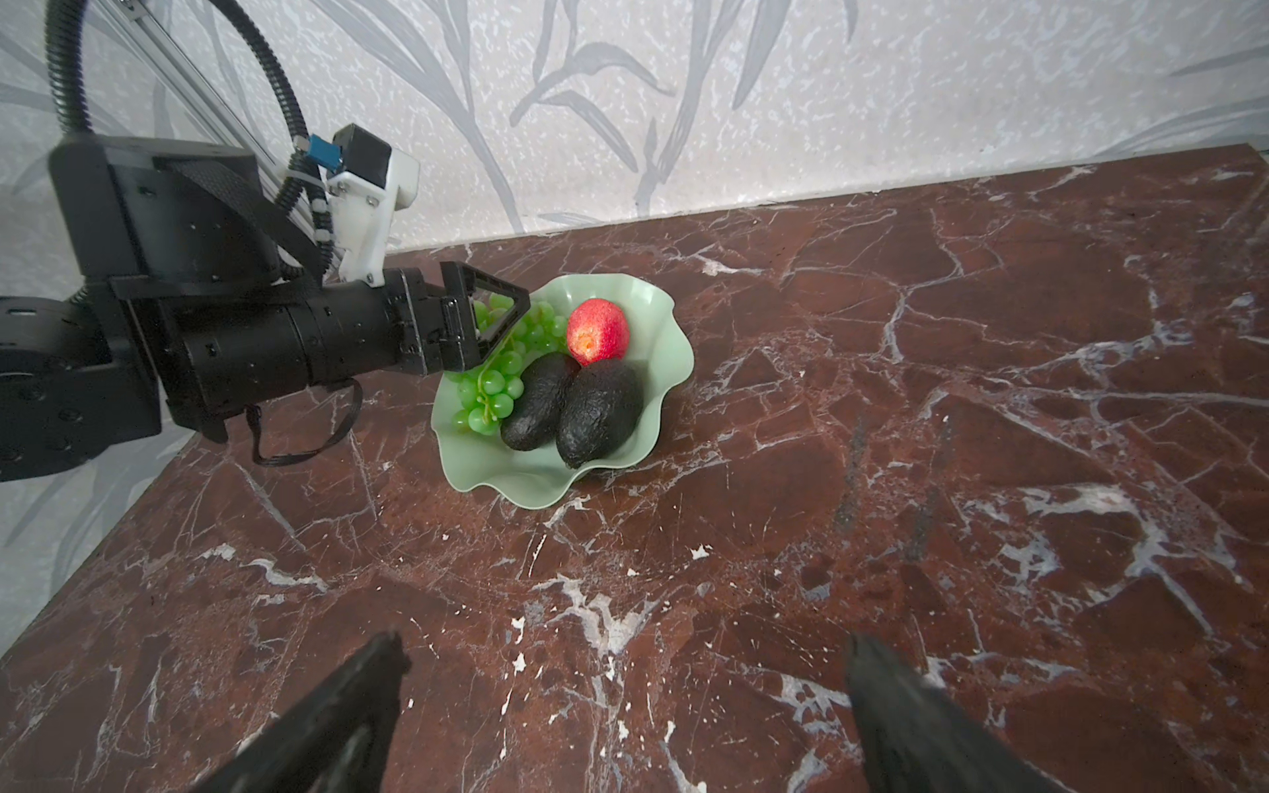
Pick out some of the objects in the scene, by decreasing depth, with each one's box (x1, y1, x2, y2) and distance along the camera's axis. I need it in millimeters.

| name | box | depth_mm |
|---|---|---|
| red apple | [566, 299, 630, 366] | 382 |
| dark avocado | [500, 352, 581, 451] | 370 |
| light green bowl | [431, 274, 694, 509] | 366 |
| dark avocado | [557, 359, 643, 469] | 349 |

